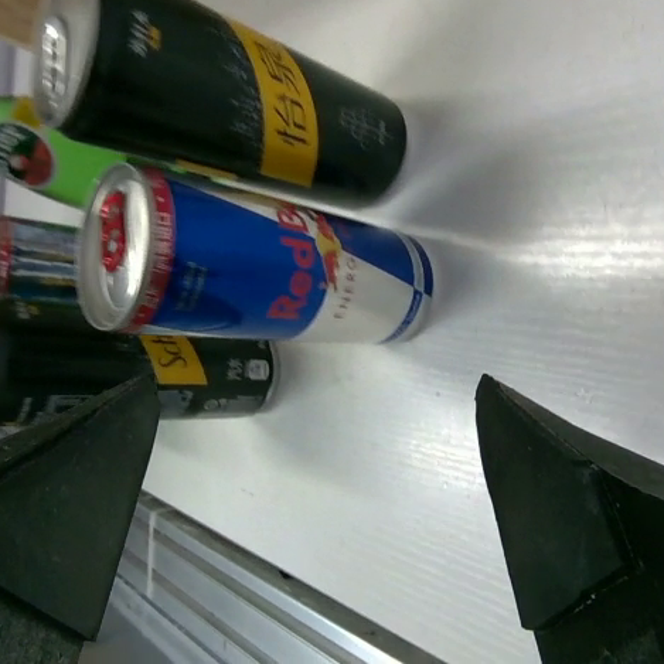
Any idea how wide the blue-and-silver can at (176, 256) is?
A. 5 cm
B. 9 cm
A
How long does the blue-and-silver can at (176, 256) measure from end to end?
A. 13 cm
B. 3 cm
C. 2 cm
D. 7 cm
A
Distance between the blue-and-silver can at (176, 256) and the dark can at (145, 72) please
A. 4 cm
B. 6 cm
B
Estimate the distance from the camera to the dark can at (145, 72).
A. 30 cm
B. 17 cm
B
